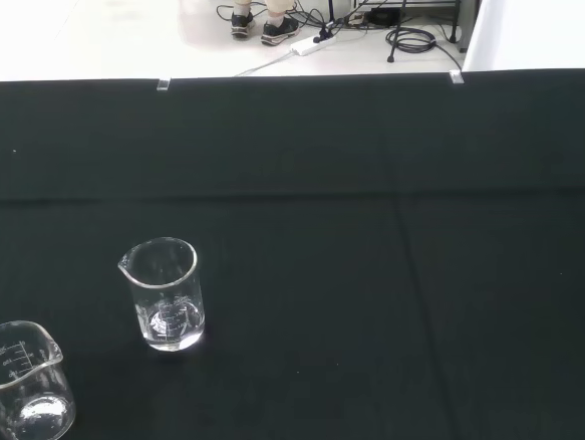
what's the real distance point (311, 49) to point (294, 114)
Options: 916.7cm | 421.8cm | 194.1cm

194.1cm

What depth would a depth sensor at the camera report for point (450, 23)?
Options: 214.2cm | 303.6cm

303.6cm

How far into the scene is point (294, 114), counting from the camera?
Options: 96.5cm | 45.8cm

96.5cm

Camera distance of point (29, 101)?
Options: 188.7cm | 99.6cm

99.6cm

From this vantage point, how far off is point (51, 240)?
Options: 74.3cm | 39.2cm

74.3cm

